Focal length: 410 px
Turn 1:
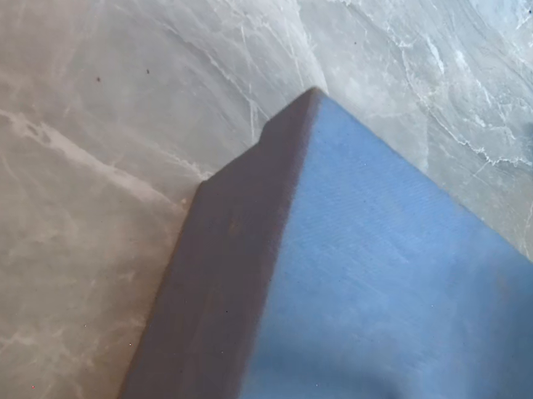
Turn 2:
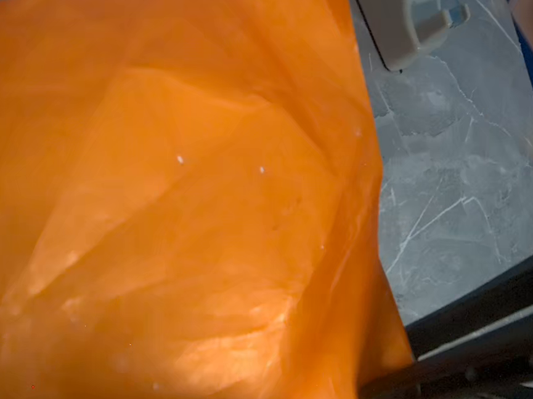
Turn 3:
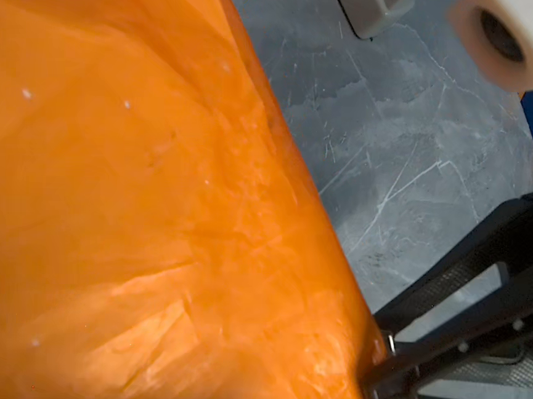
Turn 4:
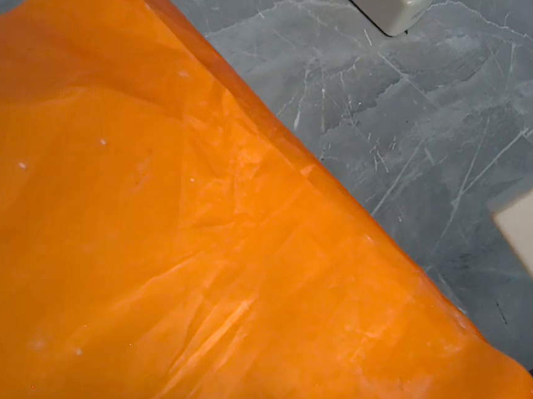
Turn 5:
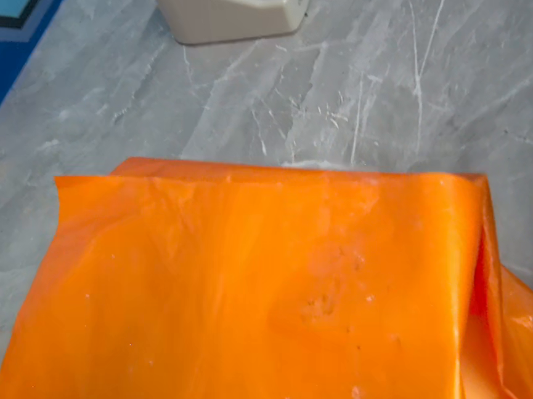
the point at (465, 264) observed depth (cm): 12.2
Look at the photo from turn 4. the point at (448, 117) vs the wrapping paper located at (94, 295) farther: point at (448, 117)
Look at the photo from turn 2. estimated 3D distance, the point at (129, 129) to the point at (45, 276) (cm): 2.8
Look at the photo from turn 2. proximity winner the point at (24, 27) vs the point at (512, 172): point at (24, 27)
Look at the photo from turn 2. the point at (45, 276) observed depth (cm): 7.0
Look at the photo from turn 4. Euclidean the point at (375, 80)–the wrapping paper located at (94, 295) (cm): 21.7
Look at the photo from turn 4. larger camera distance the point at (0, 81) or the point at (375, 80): point at (375, 80)
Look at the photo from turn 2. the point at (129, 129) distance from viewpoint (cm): 8.0
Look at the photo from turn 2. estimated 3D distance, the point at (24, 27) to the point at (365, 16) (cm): 25.7
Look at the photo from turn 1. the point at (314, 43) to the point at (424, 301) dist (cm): 14.8
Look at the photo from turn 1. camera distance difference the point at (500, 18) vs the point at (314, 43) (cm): 13.3
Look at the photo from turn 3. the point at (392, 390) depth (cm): 12.6
